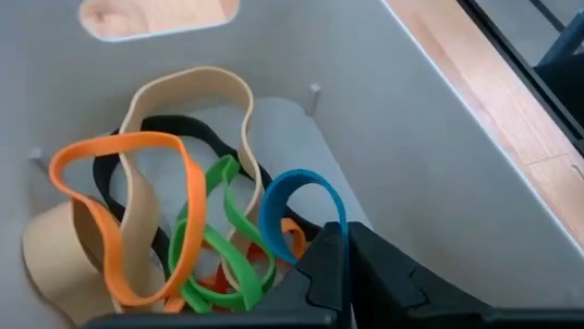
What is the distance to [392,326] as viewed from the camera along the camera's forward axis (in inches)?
2.43

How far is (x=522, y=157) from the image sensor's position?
0.655ft

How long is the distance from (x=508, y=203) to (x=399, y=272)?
0.057 m

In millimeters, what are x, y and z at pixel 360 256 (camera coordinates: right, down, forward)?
(16, 22, 82)

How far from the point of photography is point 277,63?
7.23 inches

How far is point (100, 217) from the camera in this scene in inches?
4.54

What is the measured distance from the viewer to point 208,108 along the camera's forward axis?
7.11 inches

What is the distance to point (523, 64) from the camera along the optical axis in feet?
0.808

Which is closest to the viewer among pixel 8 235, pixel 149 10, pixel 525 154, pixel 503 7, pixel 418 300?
pixel 418 300

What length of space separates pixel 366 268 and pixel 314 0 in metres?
0.128

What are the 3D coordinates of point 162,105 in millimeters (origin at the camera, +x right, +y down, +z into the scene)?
(-60, -27, 167)

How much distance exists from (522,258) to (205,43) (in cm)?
14.7

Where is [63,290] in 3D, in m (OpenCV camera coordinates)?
(-0.071, 0.039, 0.112)

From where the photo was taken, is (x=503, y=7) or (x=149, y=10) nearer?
(x=149, y=10)

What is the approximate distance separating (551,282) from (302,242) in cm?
7.9

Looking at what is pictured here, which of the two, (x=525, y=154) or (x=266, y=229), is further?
(x=525, y=154)

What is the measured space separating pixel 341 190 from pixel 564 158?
0.144 m

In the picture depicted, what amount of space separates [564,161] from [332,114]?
0.147 m

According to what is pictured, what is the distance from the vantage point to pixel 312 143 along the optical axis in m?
0.184

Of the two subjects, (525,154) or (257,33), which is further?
(525,154)

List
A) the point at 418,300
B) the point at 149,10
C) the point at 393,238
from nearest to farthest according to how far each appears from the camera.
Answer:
1. the point at 418,300
2. the point at 393,238
3. the point at 149,10

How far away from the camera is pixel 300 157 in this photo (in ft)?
0.583

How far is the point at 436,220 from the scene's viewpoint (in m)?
0.137
